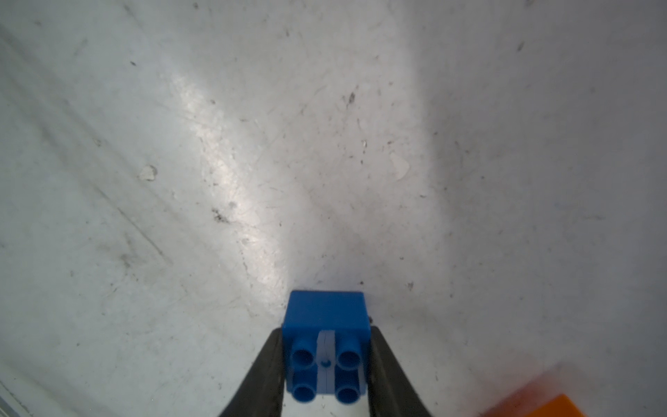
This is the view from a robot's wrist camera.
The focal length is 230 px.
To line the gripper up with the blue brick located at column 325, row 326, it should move 0.001 m left and 0.015 m up.
